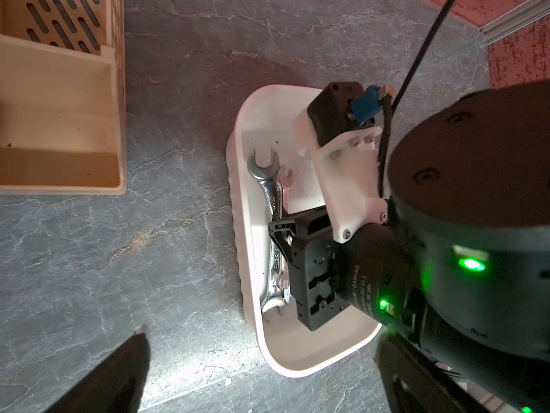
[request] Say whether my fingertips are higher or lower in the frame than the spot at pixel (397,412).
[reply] higher
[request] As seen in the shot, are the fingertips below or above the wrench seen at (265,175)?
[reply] below
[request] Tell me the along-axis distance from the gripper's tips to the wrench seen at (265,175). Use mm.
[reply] 189 mm
